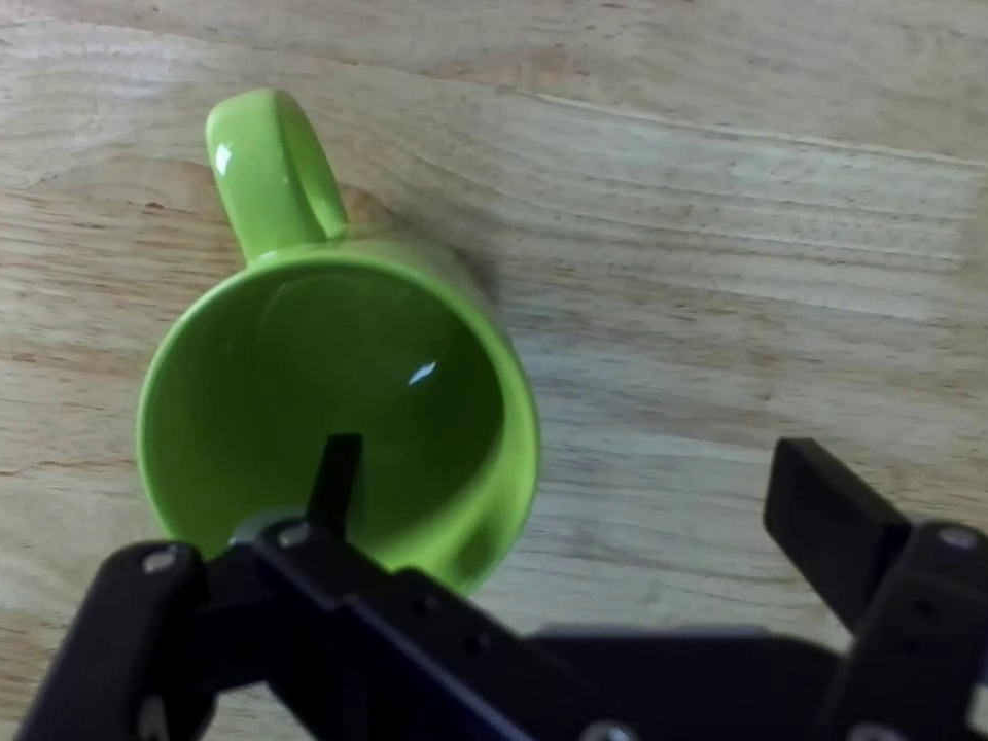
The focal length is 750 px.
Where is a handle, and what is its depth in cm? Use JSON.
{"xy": [276, 181], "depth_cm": 16.0}
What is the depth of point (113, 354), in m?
0.25
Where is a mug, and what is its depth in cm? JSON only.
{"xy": [345, 341], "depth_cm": 24.4}
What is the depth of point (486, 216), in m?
0.24
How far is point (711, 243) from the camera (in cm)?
24.0
